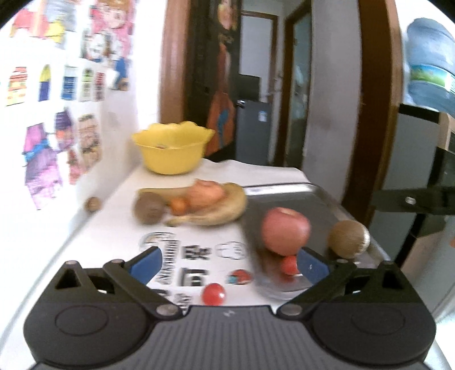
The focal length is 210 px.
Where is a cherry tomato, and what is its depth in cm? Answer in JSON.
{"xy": [213, 294], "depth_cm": 19.9}
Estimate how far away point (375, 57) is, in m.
0.647
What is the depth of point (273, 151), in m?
2.573
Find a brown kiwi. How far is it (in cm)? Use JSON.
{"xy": [150, 204], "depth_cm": 31.8}
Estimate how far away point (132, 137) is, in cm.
51.0
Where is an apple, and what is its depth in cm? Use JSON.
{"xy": [285, 231], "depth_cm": 25.9}
